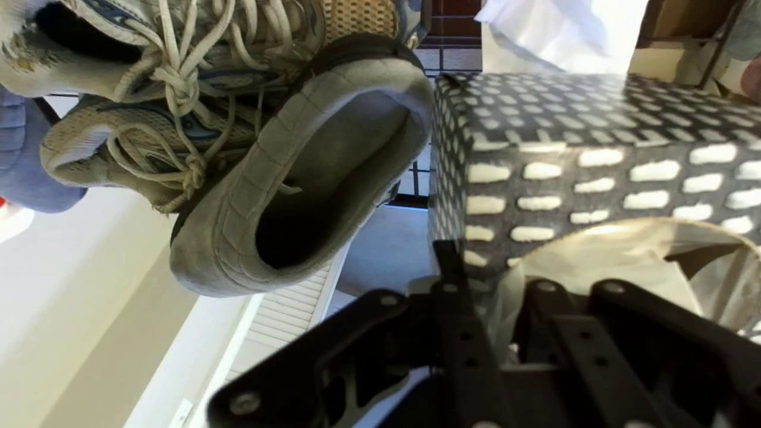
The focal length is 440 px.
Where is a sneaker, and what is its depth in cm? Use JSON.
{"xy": [329, 146], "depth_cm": 27.2}
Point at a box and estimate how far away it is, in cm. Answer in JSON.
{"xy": [572, 152], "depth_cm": 12.4}
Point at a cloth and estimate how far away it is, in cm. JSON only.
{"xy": [30, 189], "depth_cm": 41.7}
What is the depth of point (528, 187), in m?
0.129
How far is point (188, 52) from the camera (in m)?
0.235
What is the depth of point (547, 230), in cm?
13.5
